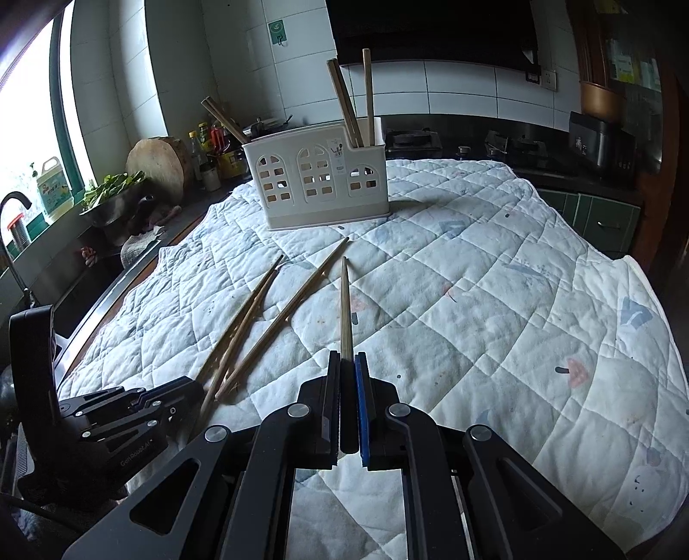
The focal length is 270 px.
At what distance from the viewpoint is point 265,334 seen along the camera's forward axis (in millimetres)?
228

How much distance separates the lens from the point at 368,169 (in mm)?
338

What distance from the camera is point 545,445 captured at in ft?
0.376

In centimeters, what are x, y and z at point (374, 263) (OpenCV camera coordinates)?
(3.5, -3.3, 29.3)

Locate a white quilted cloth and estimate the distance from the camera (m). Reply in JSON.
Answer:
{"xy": [474, 276], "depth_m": 0.253}

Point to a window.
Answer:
(30, 121)

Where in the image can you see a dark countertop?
[560,168]

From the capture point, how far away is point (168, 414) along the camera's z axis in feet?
0.487

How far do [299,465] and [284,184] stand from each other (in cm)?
36.4

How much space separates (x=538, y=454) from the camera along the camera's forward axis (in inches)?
4.41

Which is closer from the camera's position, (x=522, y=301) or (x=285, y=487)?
(x=285, y=487)

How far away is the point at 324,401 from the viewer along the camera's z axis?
80 millimetres

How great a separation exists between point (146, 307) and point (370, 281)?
0.323m

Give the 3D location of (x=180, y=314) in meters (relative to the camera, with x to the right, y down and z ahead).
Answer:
(-0.201, 0.026, 0.283)

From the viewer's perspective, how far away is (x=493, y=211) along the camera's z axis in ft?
1.164

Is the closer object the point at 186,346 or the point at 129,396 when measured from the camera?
the point at 129,396

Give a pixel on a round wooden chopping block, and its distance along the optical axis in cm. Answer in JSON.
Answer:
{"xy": [157, 166], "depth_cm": 67.3}

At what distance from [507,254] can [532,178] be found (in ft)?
1.861

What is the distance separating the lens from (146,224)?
703mm

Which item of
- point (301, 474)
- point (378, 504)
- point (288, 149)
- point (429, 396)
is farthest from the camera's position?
point (288, 149)

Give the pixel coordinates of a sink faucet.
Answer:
[16, 196]

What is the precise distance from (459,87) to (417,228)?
104.5 cm
